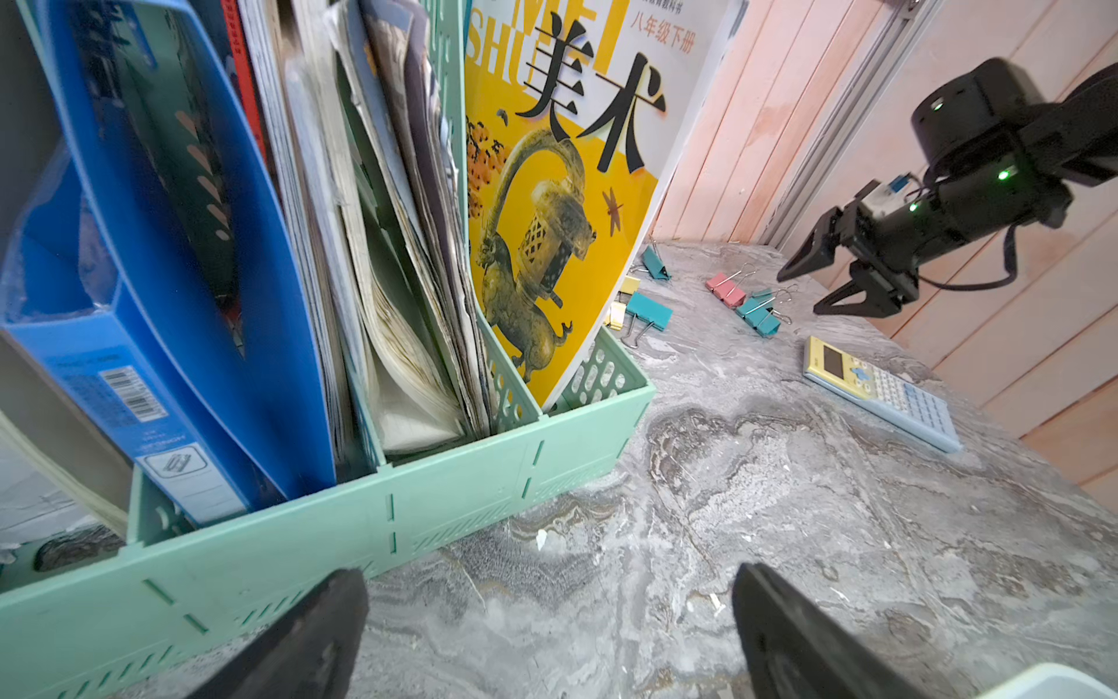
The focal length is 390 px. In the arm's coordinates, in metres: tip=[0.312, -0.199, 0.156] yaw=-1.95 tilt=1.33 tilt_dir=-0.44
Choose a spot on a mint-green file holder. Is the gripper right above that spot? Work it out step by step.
Mint-green file holder: pixel (99, 622)
Going straight down, the gripper lands: below the picture
Error right in the picture ≈ -0.141 m
Error up in the picture ≈ 0.007 m
Picture right, in the arm's axes = (cos(yaw), sin(yaw)) = (cos(-1.95), sin(-1.95)) = (-0.370, -0.929)
Picture up, in the arm's axes = (-sin(yaw), cos(yaw)) = (0.929, -0.370)
Move = error right × picture right + error up × picture up = -0.141 × (-0.370, -0.929) + 0.007 × (0.929, -0.370) = (0.059, 0.128) m
Target = tip + move = (0.312, -0.199) + (0.059, 0.128) = (0.371, -0.071) m
Distance to move = √(0.059² + 0.128²) = 0.141 m
Lined up (within 0.02 m)? 0.141 ≥ 0.02, so no
